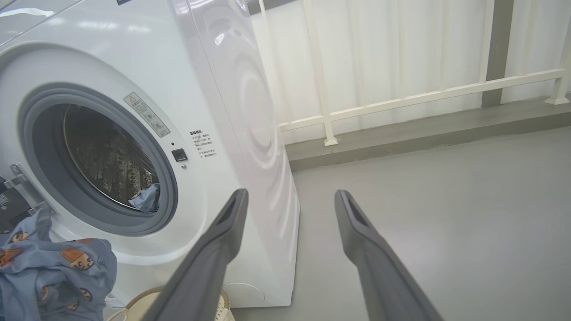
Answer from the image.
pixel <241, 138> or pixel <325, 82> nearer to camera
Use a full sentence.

Comparing how far pixel <241, 138> and pixel <325, 82> are from the camera, the nearer is pixel <241, 138>.

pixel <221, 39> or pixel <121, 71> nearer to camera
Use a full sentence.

Comparing how far pixel <221, 39> and pixel <121, 71> are from the camera, the nearer is pixel <121, 71>.

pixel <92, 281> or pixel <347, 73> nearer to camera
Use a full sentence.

Comparing how far pixel <92, 281> and pixel <347, 73> are from the camera, the nearer is pixel <92, 281>.

